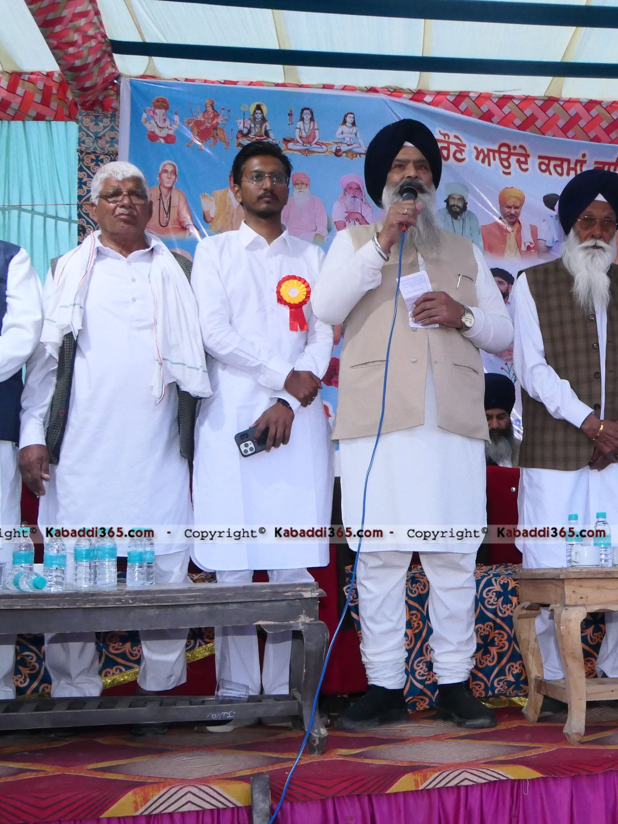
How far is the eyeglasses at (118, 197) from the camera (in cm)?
373.6
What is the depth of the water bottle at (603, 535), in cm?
350.0
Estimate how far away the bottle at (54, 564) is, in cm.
292.0
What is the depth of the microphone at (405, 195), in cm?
347.0
